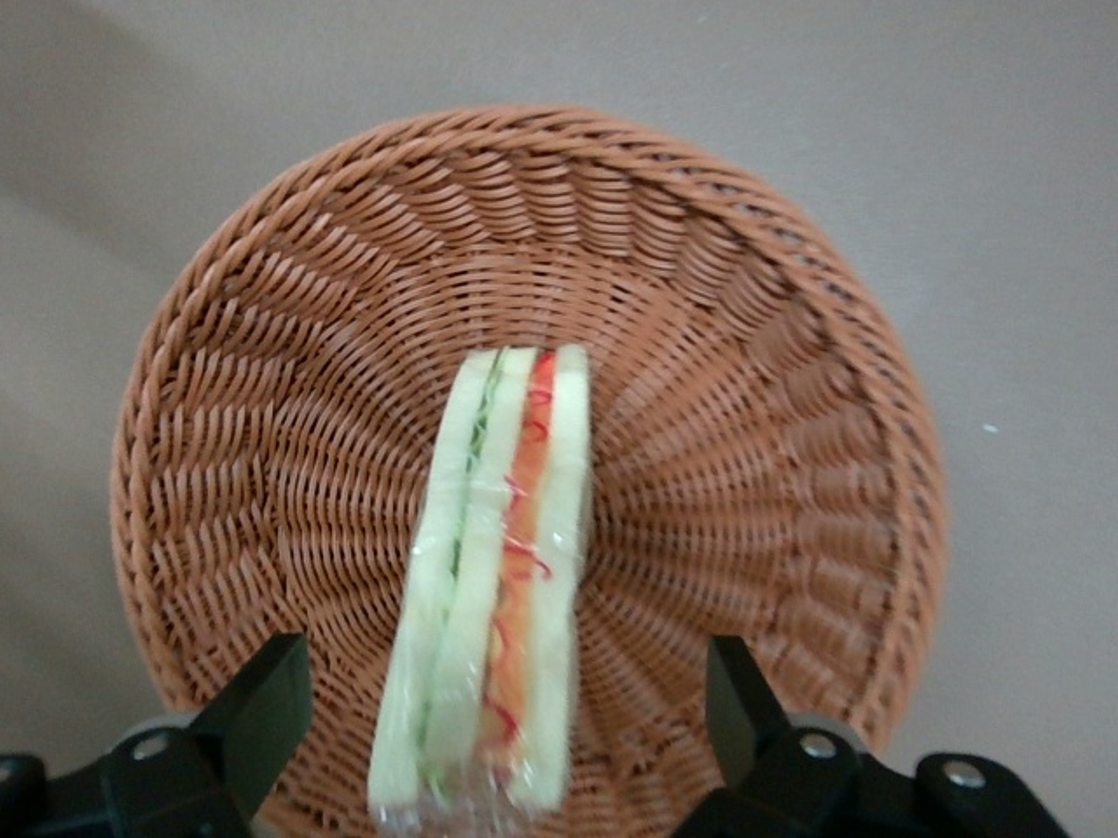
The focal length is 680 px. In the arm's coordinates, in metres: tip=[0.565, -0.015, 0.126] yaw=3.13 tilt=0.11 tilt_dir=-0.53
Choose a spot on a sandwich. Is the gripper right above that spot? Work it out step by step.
Sandwich: at (498, 576)
Going straight down, the gripper lands at: (528, 606)
Gap right in the picture ≈ -0.009 m
Gap up in the picture ≈ 0.007 m
Picture right, in the arm's axes = (cos(yaw), sin(yaw)) = (cos(3.13), sin(3.13)) = (-1.000, 0.012)
Picture up, in the arm's axes = (-sin(yaw), cos(yaw)) = (-0.012, -1.000)
Move = gap right × picture right + gap up × picture up = -0.009 × (-1.000, 0.012) + 0.007 × (-0.012, -1.000) = (0.009, -0.007) m
New position = tip + move = (0.565, -0.015) + (0.009, -0.007) = (0.574, -0.022) m
Distance to move = √(0.009² + (-0.007)²) = 0.011 m
Lined up (within 0.02 m)? 0.011 < 0.02, so yes
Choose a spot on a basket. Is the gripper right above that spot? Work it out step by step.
Basket: at (752, 402)
Going straight down, the gripper lands at: (528, 606)
Gap right in the picture ≈ 0.074 m
Gap up in the picture ≈ 0.051 m
Picture right, in the arm's axes = (cos(yaw), sin(yaw)) = (cos(3.13), sin(3.13)) = (-1.000, 0.012)
Picture up, in the arm's axes = (-sin(yaw), cos(yaw)) = (-0.012, -1.000)
Move = gap right × picture right + gap up × picture up = 0.074 × (-1.000, 0.012) + 0.051 × (-0.012, -1.000) = (-0.075, -0.050) m
New position = tip + move = (0.565, -0.015) + (-0.075, -0.050) = (0.490, -0.065) m
Distance to move = √((-0.075)² + (-0.050)²) = 0.090 m
Lined up (within 0.02 m)? 0.090 ≥ 0.02, so no
